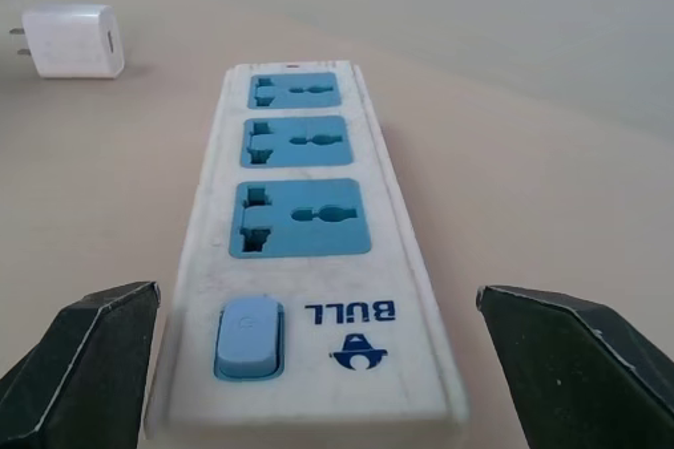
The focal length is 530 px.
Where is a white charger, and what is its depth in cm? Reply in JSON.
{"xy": [73, 36], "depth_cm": 28.2}
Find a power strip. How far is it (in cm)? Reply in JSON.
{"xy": [306, 381], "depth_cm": 9.0}
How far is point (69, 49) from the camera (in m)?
0.288
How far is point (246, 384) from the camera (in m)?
0.090
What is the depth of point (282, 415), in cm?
8.5
